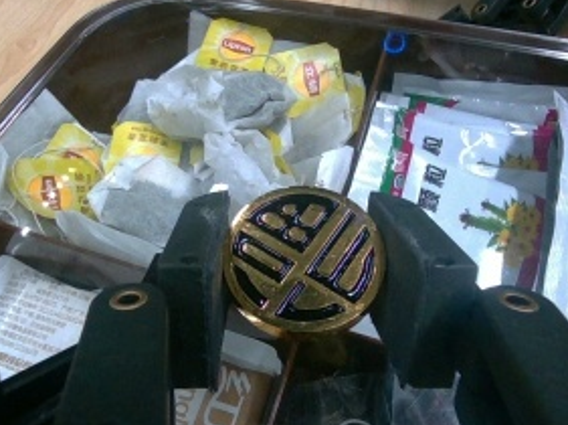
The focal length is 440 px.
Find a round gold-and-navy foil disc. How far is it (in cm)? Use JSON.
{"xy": [302, 249], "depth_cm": 7.8}
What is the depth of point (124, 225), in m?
0.147
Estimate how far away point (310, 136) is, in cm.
17.5
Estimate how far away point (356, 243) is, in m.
0.078
